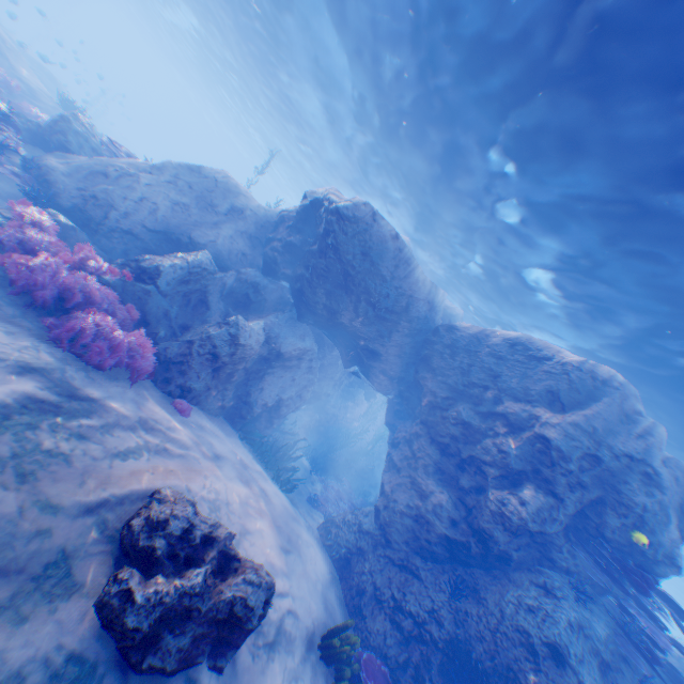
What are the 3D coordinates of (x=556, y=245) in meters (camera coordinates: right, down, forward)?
(7.08, -3.19, 11.30)

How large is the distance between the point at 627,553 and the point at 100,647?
10.1 meters

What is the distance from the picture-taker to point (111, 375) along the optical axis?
6.29m

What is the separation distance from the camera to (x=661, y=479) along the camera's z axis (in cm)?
766

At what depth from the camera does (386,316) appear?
1037 centimetres

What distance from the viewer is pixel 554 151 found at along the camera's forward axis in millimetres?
8742

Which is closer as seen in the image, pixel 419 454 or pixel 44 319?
pixel 44 319

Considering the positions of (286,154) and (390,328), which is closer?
(390,328)

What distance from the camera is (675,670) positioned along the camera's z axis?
7.99 meters

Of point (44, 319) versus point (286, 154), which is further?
point (286, 154)

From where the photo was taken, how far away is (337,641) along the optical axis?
227 inches

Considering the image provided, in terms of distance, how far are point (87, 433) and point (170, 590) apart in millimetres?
2613

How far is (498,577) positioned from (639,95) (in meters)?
10.3

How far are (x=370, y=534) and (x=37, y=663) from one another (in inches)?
316

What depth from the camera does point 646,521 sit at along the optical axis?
752 centimetres

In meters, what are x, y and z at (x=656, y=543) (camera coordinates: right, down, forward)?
(7.01, 4.49, 7.62)

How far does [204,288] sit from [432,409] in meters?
7.30

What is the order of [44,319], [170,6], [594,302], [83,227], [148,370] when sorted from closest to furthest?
[44,319] < [148,370] < [83,227] < [594,302] < [170,6]

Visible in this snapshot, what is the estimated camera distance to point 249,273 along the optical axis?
10359 millimetres

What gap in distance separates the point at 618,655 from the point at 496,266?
13225mm

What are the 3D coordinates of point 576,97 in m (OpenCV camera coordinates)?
(5.03, -5.24, 7.33)

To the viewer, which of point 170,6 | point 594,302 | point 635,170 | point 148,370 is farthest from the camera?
point 170,6

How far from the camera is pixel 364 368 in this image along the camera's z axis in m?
11.8
